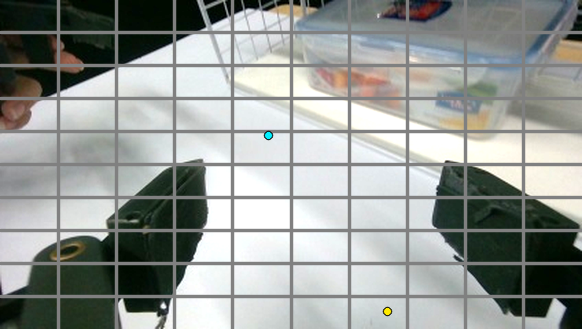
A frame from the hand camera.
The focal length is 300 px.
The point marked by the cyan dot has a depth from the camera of twelve inches.
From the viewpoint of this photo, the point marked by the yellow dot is six inches away.
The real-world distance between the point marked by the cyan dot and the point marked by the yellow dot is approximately seven inches.
